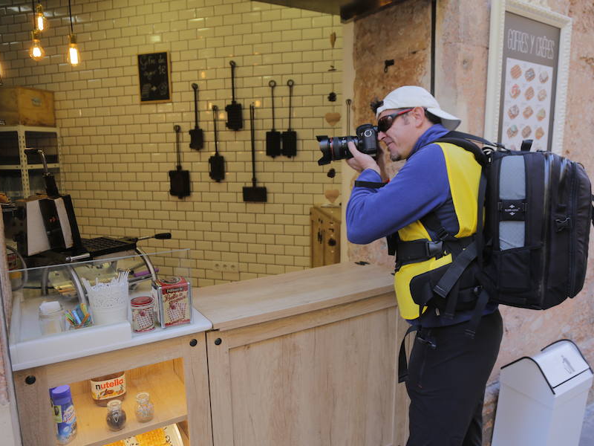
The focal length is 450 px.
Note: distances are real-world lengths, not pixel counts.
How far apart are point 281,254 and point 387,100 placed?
2.87 metres

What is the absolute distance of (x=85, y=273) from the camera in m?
1.61

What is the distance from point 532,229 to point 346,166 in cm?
119

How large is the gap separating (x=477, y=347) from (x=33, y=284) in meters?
1.64

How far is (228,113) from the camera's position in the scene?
14.2 feet

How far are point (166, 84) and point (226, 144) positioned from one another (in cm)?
88

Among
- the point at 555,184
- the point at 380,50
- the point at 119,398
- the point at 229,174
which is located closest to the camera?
the point at 555,184

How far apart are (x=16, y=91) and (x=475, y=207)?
4718 mm

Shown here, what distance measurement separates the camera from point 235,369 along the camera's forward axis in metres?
1.79

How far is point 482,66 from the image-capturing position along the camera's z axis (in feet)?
7.39

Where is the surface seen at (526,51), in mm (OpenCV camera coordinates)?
(1202, -895, 2371)

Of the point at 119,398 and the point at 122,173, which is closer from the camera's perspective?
the point at 119,398

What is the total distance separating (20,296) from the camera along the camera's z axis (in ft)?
5.36

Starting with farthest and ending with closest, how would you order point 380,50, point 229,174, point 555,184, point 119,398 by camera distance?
point 229,174 > point 380,50 > point 119,398 > point 555,184

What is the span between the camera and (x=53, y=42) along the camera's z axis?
4966 millimetres

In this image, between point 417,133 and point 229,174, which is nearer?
point 417,133

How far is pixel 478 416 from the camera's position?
2050mm

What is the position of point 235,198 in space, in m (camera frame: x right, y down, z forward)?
(-0.62, -0.25, 4.53)

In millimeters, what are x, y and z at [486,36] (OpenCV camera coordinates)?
(941, -927, 2251)

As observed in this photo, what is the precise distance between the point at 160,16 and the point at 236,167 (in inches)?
65.5

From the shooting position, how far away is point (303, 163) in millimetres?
4277

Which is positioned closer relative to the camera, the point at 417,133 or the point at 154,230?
the point at 417,133

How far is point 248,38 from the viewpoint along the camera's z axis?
4.23 meters
